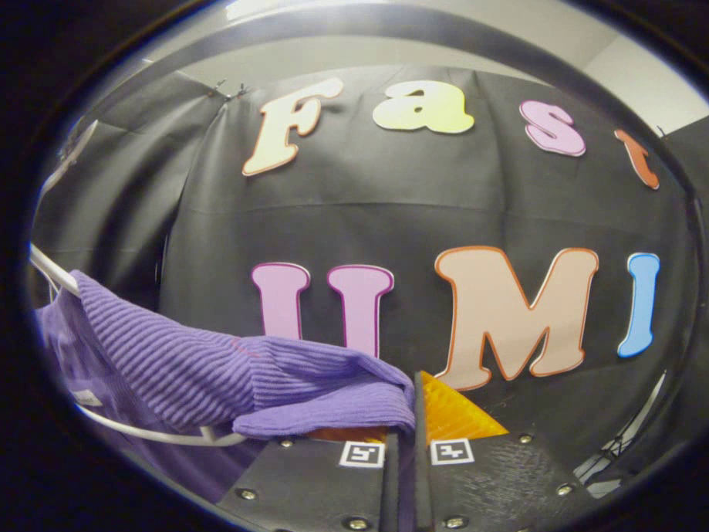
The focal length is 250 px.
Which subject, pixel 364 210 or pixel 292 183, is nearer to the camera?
pixel 364 210

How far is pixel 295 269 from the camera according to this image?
49.3 cm

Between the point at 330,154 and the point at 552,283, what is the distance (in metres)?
0.554

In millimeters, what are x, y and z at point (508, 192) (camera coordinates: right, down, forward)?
(294, -169, 396)

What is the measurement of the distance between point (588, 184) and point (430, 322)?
528mm

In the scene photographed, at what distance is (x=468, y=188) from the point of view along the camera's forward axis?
1.349 feet

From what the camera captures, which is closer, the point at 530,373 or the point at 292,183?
the point at 530,373

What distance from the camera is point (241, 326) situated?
0.515 m

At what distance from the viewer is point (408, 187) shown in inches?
17.38

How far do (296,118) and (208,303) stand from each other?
23.16 inches

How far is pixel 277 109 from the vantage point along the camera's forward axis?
594 mm

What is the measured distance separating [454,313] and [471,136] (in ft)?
1.424

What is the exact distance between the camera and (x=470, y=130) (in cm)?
43.5

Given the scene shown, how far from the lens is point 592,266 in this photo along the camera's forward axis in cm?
32.2

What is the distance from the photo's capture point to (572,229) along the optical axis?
1.141ft

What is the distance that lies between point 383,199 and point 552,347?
1.570ft

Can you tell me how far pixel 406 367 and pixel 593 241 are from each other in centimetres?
49.5

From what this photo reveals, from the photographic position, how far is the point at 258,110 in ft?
2.076

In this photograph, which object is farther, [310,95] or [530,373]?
[310,95]

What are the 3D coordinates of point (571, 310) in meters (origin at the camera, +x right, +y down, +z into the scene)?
(0.415, 0.099, 0.334)

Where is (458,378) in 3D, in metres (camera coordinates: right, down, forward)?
(0.186, 0.242, 0.387)
